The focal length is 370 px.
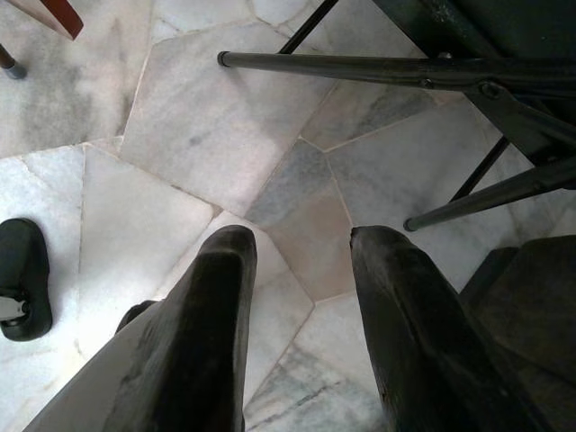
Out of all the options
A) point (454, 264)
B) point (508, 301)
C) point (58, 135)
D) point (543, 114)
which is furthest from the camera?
point (454, 264)

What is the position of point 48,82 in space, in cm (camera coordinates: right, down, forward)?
(-39.0, -21.4, 59.3)

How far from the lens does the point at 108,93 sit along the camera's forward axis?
0.604m

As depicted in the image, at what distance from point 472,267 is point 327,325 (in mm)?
297

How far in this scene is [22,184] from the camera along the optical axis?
59.5 cm

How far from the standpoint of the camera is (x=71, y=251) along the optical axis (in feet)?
1.980

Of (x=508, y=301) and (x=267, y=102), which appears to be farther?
(x=267, y=102)

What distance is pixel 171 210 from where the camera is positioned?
621 mm

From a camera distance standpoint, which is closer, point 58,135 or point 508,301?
point 508,301

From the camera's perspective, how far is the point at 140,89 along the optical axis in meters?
0.611

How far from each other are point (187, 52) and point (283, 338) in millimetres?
527

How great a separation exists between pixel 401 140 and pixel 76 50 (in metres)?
0.581

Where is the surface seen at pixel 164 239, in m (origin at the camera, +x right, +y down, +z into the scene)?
(-0.207, 0.048, 0.620)

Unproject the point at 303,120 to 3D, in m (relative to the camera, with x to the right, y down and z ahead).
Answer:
(0.034, -0.164, 0.644)

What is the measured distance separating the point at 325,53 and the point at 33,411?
788 mm

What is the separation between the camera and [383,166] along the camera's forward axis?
2.158 ft

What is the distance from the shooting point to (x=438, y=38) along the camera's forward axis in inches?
10.20

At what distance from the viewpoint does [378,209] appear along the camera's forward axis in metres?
0.657

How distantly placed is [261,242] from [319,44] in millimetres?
368

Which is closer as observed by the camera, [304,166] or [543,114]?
[543,114]

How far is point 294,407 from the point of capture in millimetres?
648

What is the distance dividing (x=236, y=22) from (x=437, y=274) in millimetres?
657

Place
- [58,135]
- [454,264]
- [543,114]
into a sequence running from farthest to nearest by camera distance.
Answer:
[454,264] > [58,135] > [543,114]
